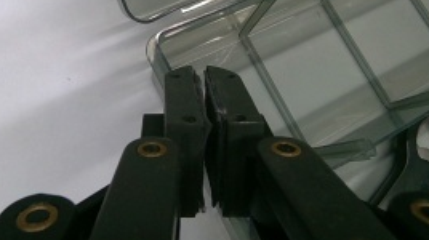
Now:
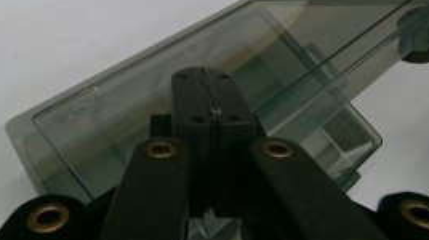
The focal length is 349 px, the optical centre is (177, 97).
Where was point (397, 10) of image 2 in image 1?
moved
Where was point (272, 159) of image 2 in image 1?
on the gripper
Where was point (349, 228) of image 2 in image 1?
on the gripper
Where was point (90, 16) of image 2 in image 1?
out of view
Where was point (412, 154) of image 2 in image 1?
out of view
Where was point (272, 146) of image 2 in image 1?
on the gripper
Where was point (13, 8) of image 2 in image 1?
out of view
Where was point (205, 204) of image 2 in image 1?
on the gripper
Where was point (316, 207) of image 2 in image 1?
on the gripper
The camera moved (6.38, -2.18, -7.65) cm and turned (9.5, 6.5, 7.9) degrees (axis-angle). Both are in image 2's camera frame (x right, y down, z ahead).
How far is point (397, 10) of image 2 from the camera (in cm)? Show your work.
Same point in image 1: it moved, so can't triangulate
Depth ≈ 17.9 cm
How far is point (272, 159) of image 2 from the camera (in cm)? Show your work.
Same point in image 1: it moves with the camera, so can't triangulate
Depth ≈ 7.2 cm
